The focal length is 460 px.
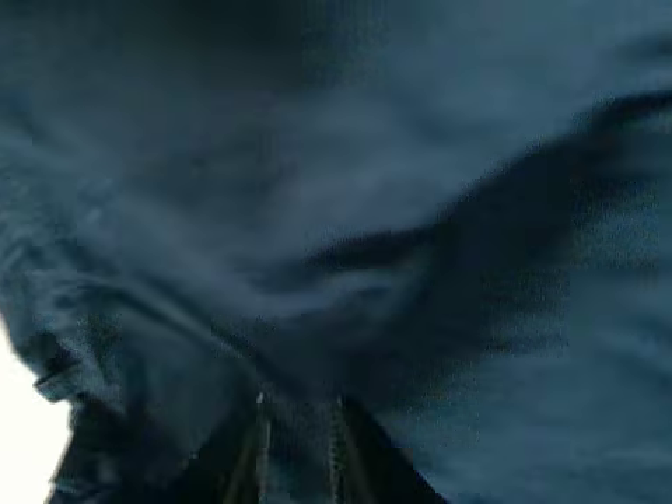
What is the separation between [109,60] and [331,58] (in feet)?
0.257

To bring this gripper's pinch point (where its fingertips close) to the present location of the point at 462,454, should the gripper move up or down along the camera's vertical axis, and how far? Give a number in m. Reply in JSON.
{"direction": "down", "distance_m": 0.045}

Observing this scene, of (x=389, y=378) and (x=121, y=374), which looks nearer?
(x=389, y=378)

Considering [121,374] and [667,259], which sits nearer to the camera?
[667,259]

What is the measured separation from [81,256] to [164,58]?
0.092 metres

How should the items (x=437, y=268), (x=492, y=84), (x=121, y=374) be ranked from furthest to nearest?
(x=121, y=374) → (x=437, y=268) → (x=492, y=84)

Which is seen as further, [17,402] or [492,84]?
[17,402]

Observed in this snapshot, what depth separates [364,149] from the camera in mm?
154

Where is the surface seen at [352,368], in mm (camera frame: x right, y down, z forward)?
(6, 46, 182)

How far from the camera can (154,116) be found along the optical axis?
158 mm

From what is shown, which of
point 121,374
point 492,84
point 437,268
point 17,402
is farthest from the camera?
point 17,402

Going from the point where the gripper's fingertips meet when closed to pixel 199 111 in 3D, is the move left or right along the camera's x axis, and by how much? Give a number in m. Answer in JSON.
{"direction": "left", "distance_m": 0.039}

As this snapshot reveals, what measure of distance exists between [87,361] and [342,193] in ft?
0.466

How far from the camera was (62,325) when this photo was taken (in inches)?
7.68

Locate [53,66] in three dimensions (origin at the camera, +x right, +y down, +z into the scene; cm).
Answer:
(-10.3, -6.8, 15.7)

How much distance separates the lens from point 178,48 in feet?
0.481

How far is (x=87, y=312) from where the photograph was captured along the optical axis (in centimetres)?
19.3

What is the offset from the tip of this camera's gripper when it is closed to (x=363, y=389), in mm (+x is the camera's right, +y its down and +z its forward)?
(19, 20, 88)

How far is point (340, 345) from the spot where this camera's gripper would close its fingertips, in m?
0.085

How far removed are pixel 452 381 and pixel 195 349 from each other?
0.348 feet

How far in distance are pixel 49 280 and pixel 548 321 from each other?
20.2 cm

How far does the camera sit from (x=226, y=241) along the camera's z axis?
171 millimetres

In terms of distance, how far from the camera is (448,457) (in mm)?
184

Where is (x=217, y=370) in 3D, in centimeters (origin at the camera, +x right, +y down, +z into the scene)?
(-5.1, 5.1, 19.2)

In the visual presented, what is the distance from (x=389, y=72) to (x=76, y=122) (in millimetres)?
117

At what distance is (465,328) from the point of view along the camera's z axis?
0.172 metres

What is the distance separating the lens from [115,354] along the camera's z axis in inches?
7.82
